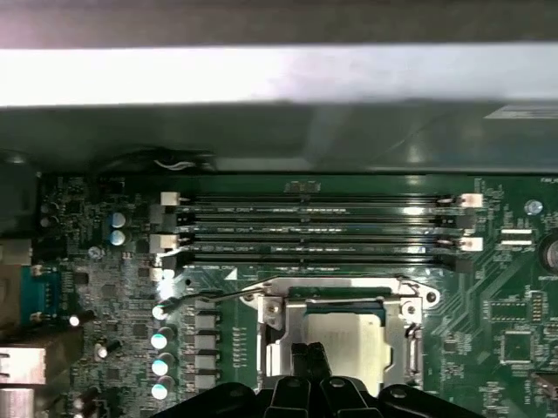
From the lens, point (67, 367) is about 172 mm away.
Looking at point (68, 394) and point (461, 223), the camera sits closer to point (461, 223).
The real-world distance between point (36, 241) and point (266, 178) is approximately 114 mm.
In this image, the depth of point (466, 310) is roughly 177 mm.
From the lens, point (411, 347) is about 172 mm away.
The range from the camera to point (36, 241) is 162 mm.
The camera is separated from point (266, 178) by 179 mm.
